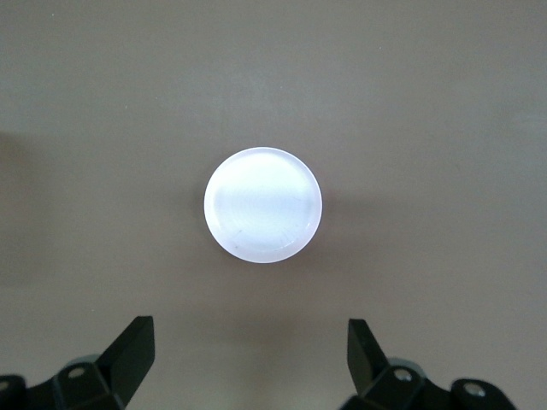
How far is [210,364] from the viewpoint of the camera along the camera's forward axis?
587 millimetres

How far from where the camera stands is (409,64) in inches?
19.76

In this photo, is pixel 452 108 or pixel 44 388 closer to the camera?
pixel 44 388

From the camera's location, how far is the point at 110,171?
0.53 meters

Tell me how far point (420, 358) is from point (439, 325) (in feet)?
0.23

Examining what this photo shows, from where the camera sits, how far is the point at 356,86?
0.51m

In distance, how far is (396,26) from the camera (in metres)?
0.49

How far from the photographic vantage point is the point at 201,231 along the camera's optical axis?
0.55 meters

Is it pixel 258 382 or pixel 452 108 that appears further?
pixel 258 382

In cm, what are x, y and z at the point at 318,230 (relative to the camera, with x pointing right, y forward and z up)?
(7.0, 54.6, -3.9)

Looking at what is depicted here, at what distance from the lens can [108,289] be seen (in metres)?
0.56

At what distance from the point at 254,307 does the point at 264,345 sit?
7.4 cm

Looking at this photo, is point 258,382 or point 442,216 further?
point 258,382

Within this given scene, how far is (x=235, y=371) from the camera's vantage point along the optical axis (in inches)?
23.20

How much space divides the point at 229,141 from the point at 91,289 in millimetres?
346

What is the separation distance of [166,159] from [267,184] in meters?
0.17

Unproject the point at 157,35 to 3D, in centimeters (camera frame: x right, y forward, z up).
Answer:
(-17.7, 49.2, 25.6)

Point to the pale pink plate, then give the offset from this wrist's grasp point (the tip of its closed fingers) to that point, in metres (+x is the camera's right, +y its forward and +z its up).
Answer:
(262, 205), offset (-0.010, 0.371, 0.061)
